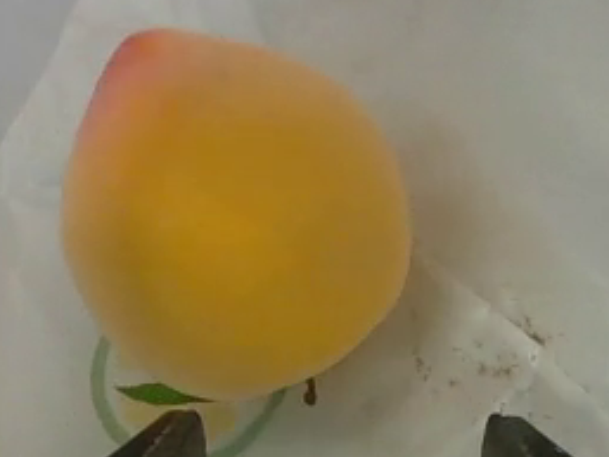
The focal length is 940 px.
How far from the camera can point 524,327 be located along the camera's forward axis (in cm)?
21.2

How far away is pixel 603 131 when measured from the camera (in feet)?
0.74

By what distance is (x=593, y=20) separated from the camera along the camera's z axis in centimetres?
23.9

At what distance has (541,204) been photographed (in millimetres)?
225

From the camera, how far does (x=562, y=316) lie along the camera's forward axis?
210 millimetres

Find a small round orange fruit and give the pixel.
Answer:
[235,211]

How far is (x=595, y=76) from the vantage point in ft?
0.76

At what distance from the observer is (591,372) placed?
202 millimetres
